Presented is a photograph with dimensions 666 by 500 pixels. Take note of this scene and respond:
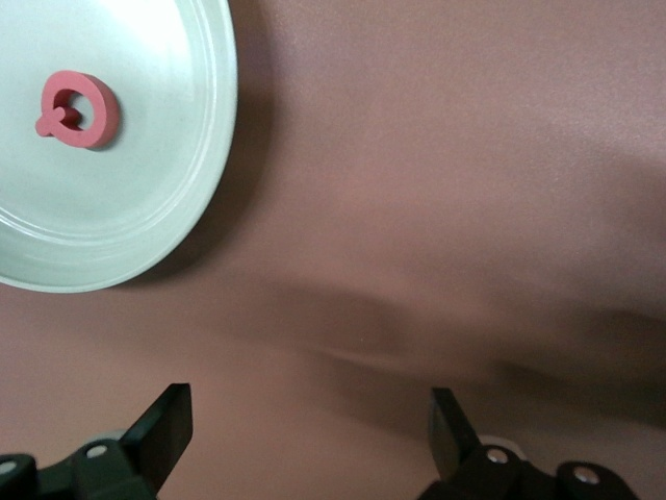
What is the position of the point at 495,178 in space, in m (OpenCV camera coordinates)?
(0.069, -0.033, 0.175)

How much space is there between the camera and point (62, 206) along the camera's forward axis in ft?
0.661

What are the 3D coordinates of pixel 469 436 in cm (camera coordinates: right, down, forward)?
(3.9, 5.3, 11.6)

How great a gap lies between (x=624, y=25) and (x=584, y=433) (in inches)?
7.44

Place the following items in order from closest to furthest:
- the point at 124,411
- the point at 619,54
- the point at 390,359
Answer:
the point at 619,54, the point at 390,359, the point at 124,411

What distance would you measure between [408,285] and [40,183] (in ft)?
0.623

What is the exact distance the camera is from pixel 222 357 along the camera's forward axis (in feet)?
0.731

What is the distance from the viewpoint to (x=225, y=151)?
0.157m

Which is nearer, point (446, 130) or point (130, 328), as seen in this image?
point (446, 130)

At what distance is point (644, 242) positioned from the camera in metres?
0.175

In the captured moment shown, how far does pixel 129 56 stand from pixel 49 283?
0.368 ft

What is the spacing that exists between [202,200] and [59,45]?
0.327 feet

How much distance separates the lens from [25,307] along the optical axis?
9.11 inches

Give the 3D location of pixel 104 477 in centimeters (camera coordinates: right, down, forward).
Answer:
(-5.3, 5.1, 9.2)

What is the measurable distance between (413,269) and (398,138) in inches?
2.40

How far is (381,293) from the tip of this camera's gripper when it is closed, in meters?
0.064

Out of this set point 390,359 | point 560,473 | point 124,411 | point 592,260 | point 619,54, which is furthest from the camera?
point 124,411

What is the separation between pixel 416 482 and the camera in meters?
0.231

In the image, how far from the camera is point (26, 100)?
7.41 inches

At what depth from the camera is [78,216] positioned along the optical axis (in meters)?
0.201

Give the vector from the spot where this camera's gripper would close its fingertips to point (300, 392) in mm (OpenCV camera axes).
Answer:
(-10, 14, 59)

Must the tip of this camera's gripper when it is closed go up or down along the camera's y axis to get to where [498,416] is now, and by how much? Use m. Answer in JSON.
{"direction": "down", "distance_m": 0.023}

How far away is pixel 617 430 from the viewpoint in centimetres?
20.4

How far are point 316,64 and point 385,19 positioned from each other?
1.29 inches

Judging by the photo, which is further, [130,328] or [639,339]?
[130,328]

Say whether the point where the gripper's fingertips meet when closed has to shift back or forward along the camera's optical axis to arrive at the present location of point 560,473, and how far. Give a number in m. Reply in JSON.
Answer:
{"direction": "back", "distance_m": 0.067}
